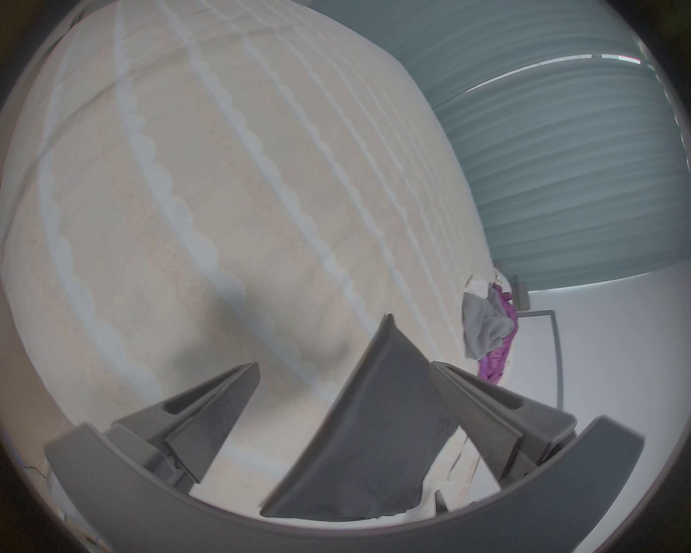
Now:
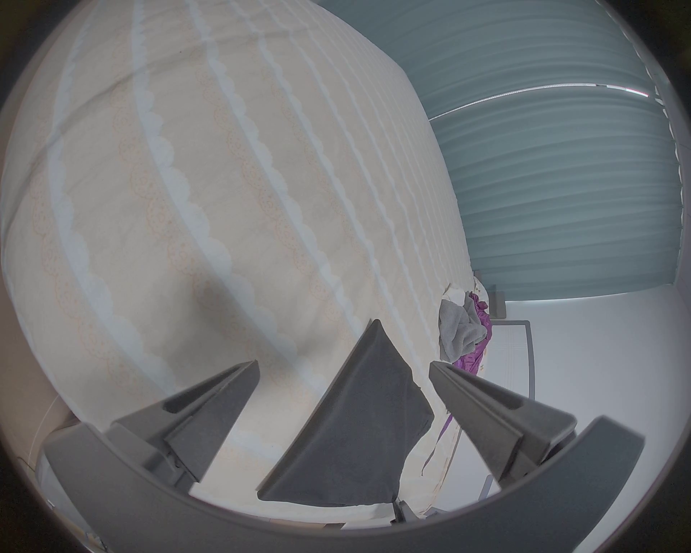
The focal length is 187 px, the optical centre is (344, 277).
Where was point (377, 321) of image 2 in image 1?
[390, 316]
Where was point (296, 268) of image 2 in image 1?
[295, 261]
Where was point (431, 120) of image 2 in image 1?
[435, 109]
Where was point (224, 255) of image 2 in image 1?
[210, 250]
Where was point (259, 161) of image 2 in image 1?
[248, 150]
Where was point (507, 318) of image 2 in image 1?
[531, 309]
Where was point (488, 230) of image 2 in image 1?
[505, 218]
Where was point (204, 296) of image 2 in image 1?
[189, 295]
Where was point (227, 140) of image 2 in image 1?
[213, 132]
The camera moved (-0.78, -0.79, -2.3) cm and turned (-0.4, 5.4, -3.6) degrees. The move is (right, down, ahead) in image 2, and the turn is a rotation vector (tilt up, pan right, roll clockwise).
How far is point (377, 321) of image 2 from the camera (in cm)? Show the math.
Match in image 1: (390, 316)
Lens distortion: small
Corrected for the turn = (390, 316) rotated by (0.4, -5.4, 3.6) degrees = (369, 316)
Parallax in x = 369 - 377 = -8 px, too small to triangulate
Depth ≈ 22.9 cm
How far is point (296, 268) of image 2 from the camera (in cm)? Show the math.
Match in image 1: (295, 261)
Lens distortion: small
Corrected for the turn = (295, 261) rotated by (0.4, -5.4, 3.6) degrees = (277, 255)
Parallax in x = 277 - 296 = -19 px
Pixels from centre = 277 - 344 = -67 px
Depth = (focal length · move right - pixels from centre · move ahead) / parallax = (187 · (-0.78) - (-67) · (-2.3)) / (-19) = (-145.86 - 154.1) / (-19) = -299.96 / (-19) = 15.8 cm
